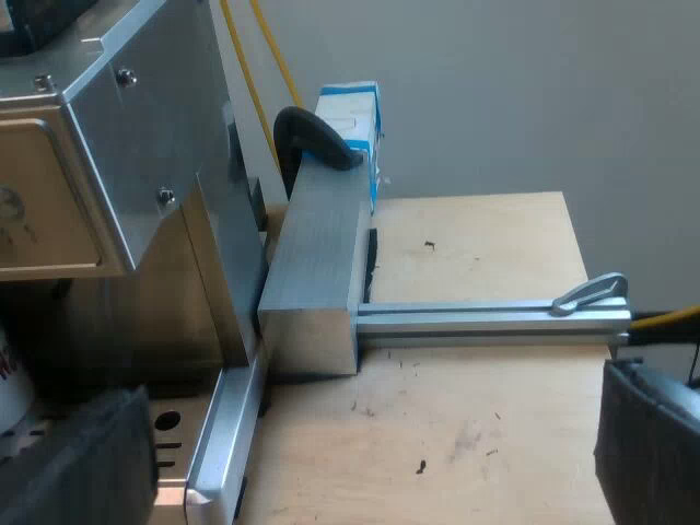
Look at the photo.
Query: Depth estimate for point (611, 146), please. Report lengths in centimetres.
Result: I'd estimate 140.3cm.
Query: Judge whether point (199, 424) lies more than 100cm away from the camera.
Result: Nope.
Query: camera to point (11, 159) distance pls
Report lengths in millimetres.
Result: 327mm or so.
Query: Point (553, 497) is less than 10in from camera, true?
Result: Nope.
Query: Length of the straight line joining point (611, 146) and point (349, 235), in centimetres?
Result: Looks like 95.9cm.
